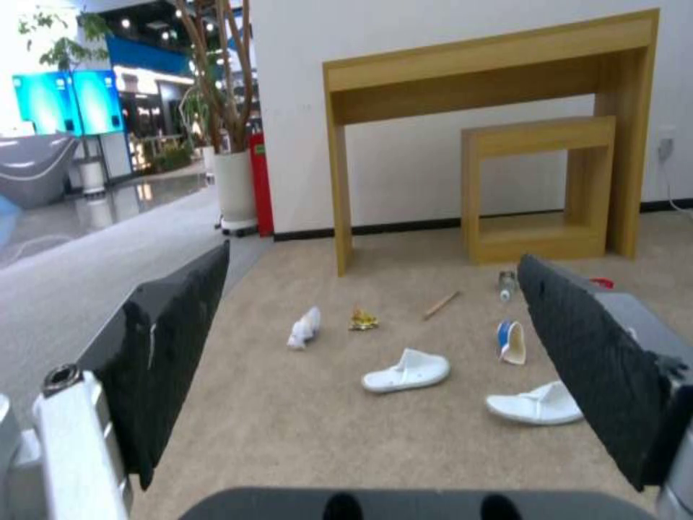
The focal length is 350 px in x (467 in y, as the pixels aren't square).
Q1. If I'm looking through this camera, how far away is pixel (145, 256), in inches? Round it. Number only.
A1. 94

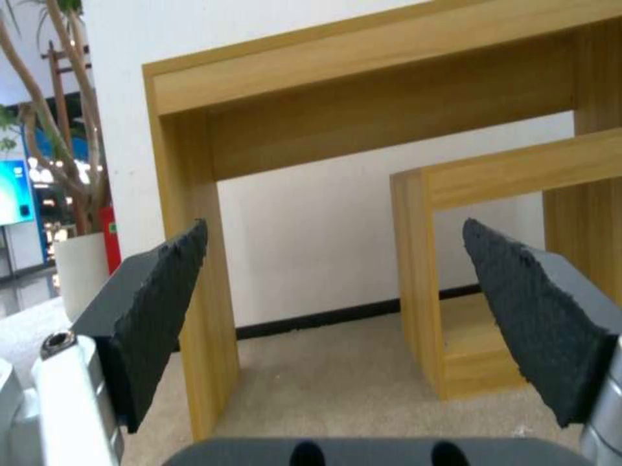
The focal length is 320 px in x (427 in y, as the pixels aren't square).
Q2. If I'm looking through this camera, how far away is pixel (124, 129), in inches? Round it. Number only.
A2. 53

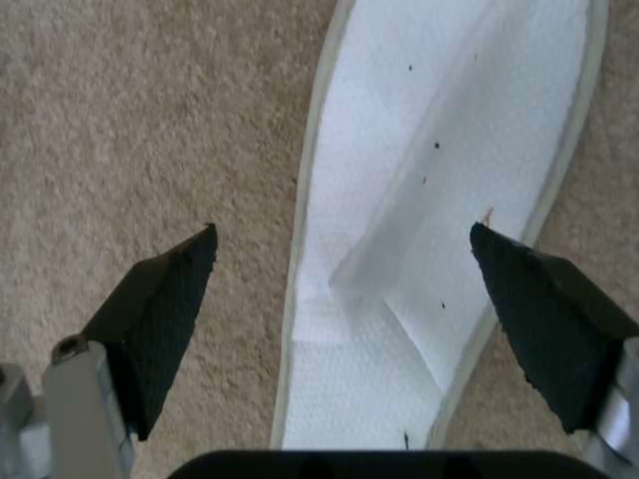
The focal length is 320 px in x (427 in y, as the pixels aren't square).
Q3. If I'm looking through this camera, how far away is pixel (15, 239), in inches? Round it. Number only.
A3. 8

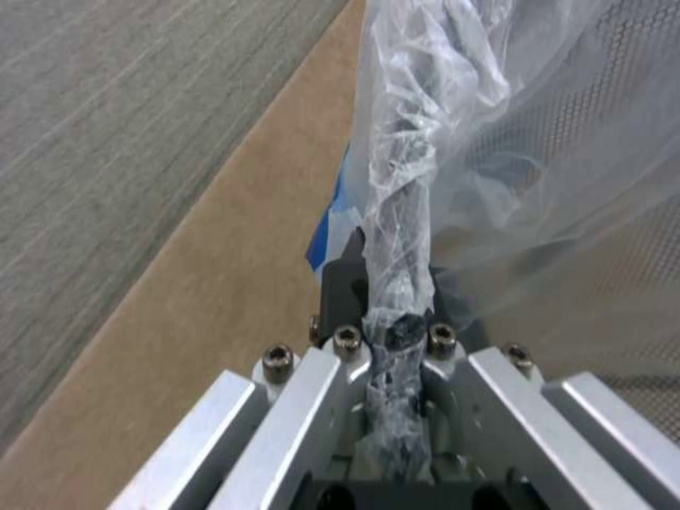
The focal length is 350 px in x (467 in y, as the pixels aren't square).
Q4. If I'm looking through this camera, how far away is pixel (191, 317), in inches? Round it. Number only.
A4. 18

